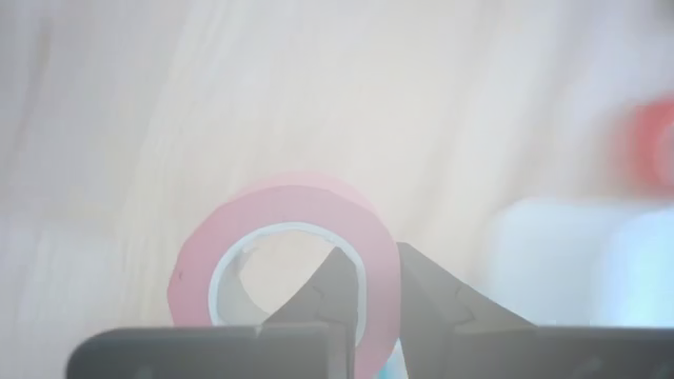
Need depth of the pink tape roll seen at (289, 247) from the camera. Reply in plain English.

The pink tape roll seen at (289, 247) sits about 0.17 m away.

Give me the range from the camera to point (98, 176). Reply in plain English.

About 0.15 m.

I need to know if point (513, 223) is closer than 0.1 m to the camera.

No.

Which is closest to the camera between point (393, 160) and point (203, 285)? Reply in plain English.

Point (203, 285) is nearer.

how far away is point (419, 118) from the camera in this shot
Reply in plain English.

I'd say 0.18 m.

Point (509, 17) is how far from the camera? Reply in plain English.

Its depth is about 0.18 m.

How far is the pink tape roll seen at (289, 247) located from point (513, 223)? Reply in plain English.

About 0.12 m, straight-line.

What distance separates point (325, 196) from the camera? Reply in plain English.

That's 0.08 m.

